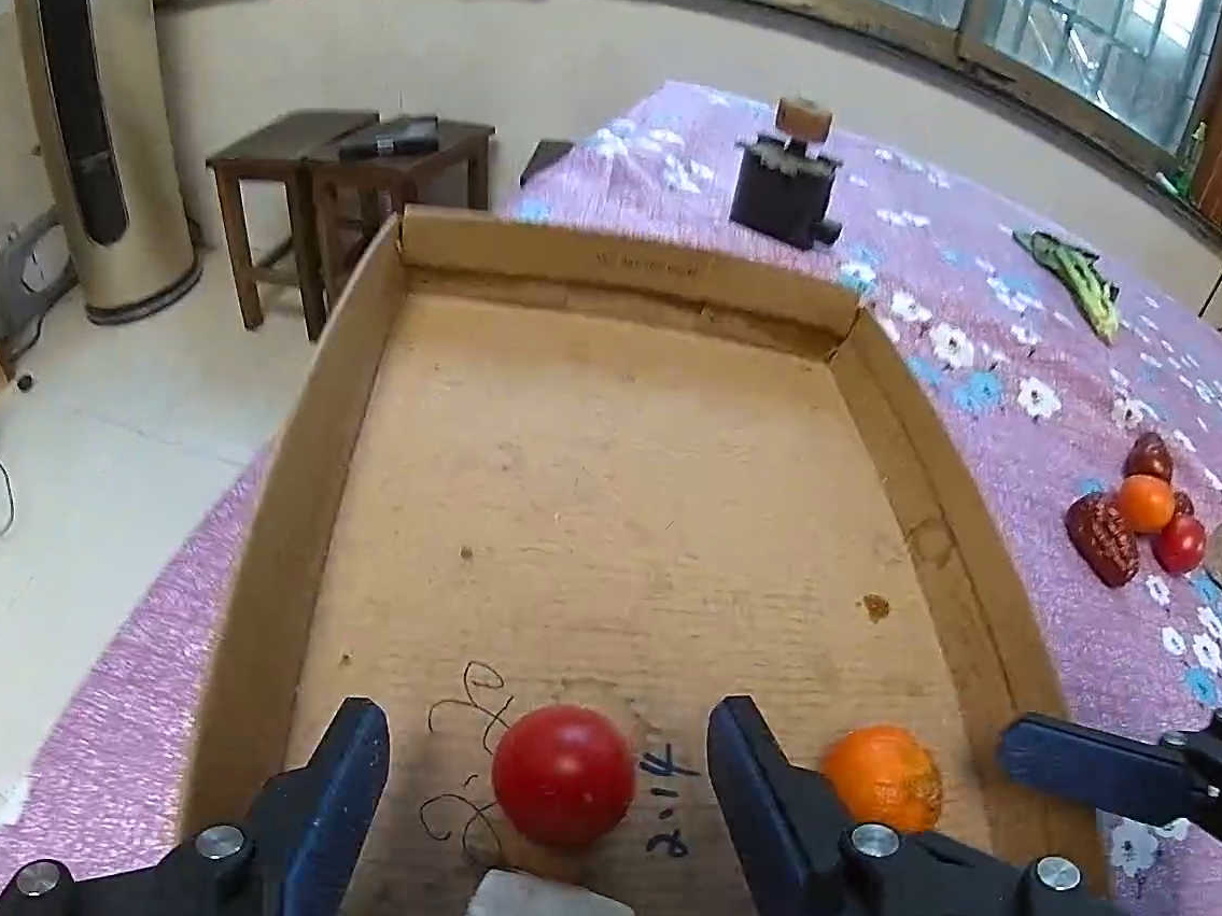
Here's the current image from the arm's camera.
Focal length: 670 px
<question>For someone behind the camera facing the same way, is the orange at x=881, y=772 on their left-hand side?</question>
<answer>No</answer>
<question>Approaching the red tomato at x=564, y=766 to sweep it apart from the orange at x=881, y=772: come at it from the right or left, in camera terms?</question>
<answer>Right</answer>
